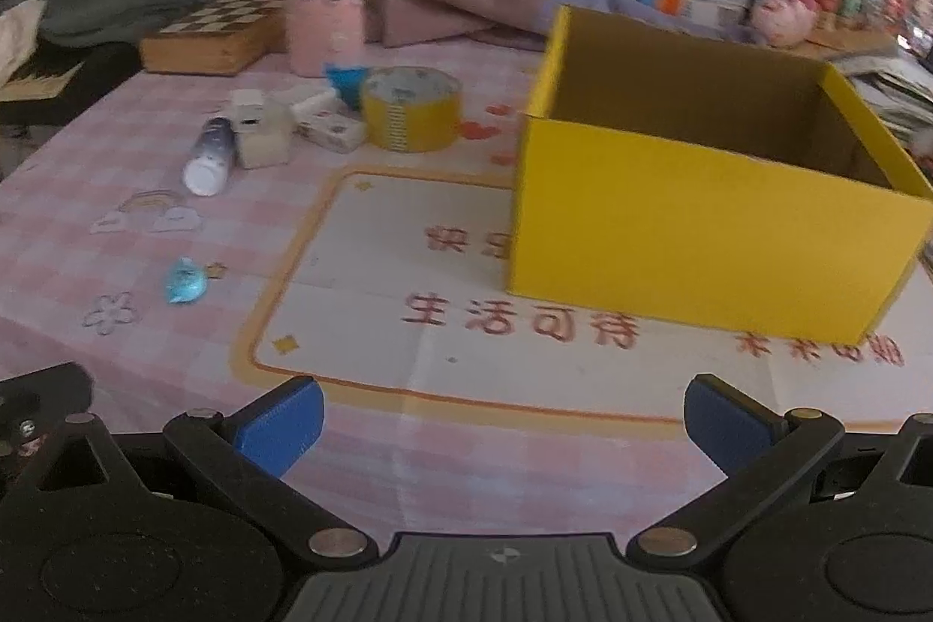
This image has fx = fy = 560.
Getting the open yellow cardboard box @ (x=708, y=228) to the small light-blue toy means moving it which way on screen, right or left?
Left.

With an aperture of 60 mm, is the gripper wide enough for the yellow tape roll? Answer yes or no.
No.

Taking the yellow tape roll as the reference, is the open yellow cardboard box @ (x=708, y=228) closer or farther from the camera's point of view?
Closer.

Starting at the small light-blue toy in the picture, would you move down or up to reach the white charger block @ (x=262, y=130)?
Up.

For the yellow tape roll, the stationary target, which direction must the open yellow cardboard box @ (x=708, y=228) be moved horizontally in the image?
Left.

